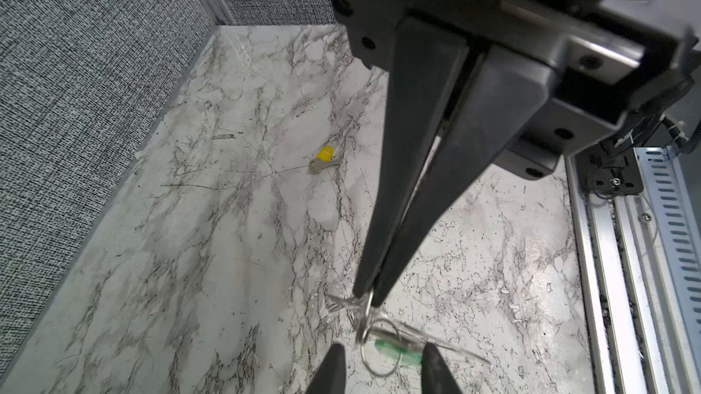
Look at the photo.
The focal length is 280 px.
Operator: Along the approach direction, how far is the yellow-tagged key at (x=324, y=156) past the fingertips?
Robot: 37.4 cm
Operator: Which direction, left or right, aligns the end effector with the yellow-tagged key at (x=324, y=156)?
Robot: Left
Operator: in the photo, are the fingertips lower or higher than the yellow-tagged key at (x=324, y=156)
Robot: Lower
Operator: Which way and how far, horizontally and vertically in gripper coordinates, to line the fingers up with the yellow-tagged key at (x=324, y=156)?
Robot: Left 8.3 cm and down 6.0 cm
